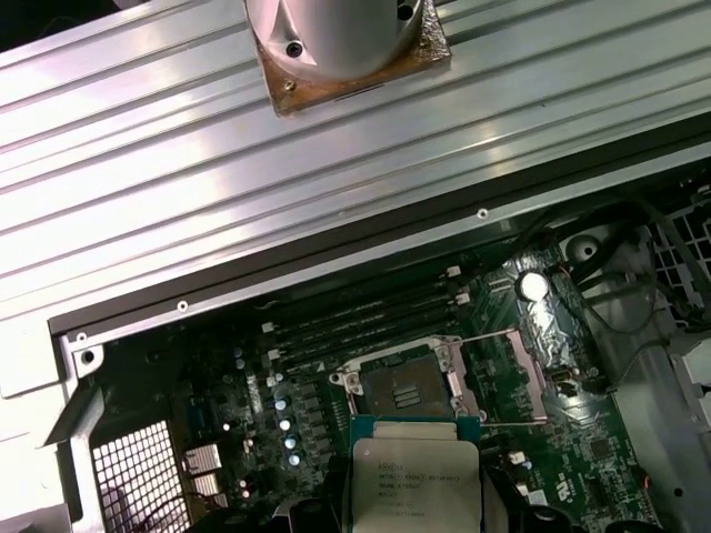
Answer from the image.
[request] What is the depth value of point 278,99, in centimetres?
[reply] 37.8 centimetres
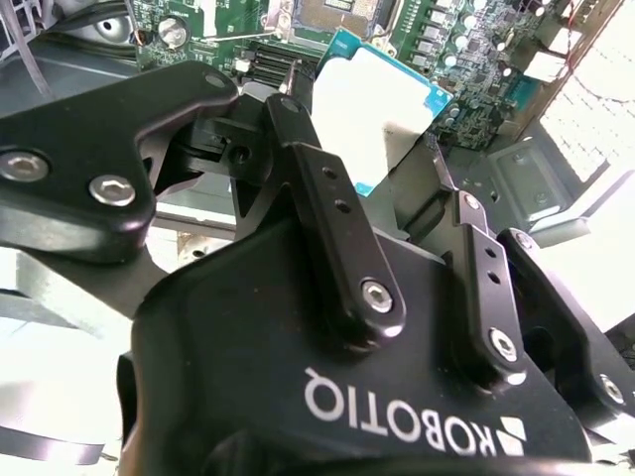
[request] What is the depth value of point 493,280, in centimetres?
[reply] 8.4 centimetres
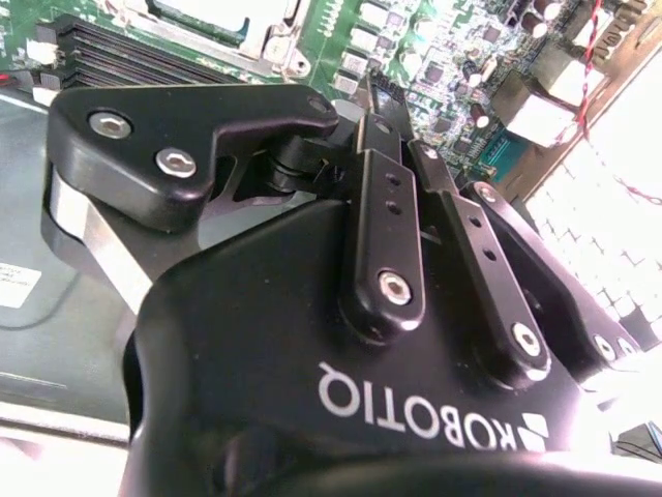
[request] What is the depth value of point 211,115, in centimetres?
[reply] 8.4 centimetres
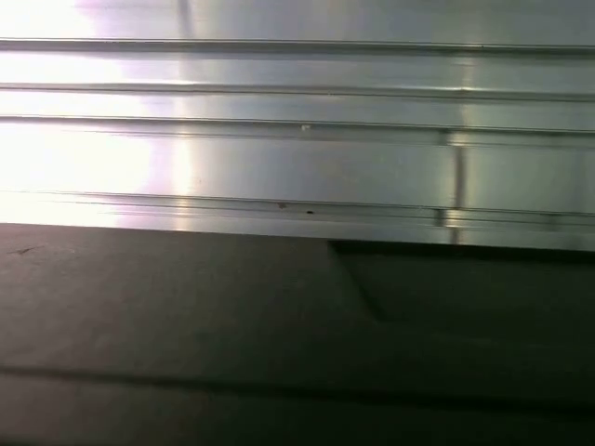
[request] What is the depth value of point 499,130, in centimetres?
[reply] 19.3 centimetres
